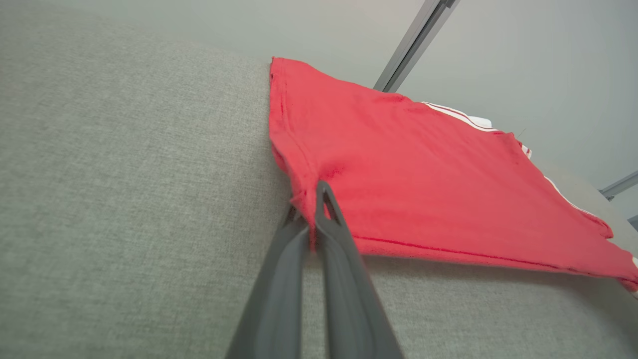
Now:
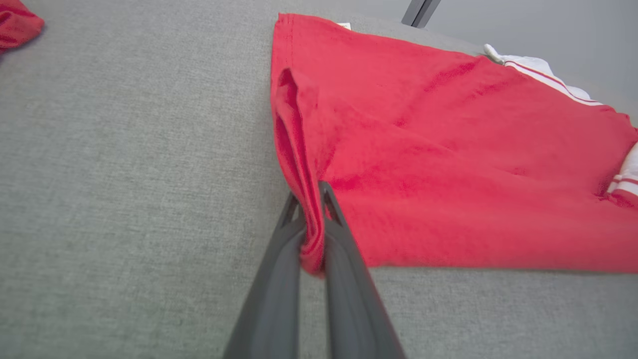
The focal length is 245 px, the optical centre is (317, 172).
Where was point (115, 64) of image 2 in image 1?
[69, 133]
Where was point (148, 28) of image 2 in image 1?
[117, 90]
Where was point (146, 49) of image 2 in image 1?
[111, 116]
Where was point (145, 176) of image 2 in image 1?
[87, 296]
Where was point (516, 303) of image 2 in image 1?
out of view
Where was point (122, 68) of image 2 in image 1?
[76, 139]
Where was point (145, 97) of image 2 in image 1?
[101, 180]
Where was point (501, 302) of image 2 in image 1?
out of view
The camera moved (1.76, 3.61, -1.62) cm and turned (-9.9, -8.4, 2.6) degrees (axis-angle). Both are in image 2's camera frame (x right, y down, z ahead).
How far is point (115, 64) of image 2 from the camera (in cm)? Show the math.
Same point in image 1: (69, 133)
Lens distortion: too large to triangulate
Depth by eye ~ 17.5 cm
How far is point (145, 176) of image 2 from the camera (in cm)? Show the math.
Same point in image 1: (87, 296)
Lens distortion: too large to triangulate
Depth by eye ~ 13.7 cm
